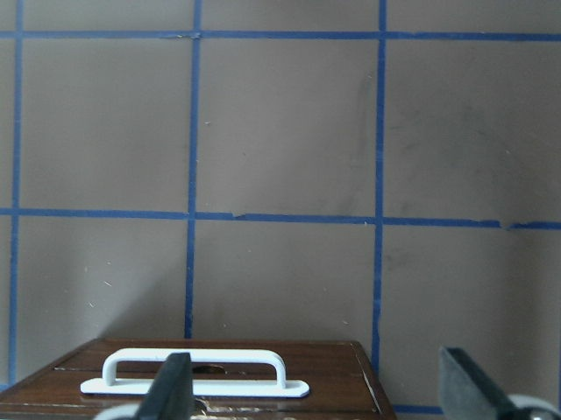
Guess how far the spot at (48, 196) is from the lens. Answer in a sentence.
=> The depth is 536 mm.
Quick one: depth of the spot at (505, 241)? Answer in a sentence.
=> The camera is 507 mm from the spot at (505, 241).
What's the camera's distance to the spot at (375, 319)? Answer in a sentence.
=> The camera is 514 mm from the spot at (375, 319).
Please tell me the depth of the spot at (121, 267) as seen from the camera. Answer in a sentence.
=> I'd estimate 531 mm.
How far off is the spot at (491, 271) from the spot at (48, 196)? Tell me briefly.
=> approx 578 mm
